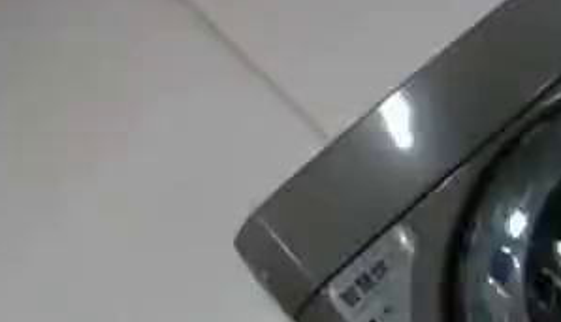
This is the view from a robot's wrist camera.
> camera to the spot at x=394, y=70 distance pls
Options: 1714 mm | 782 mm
1714 mm
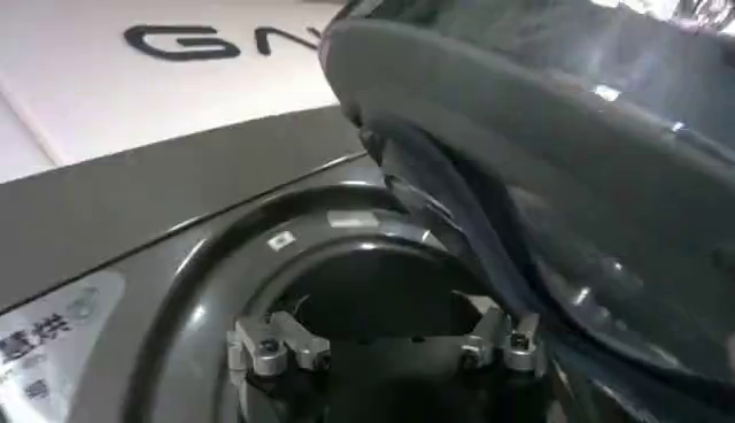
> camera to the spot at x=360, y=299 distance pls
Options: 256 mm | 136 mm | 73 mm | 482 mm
482 mm
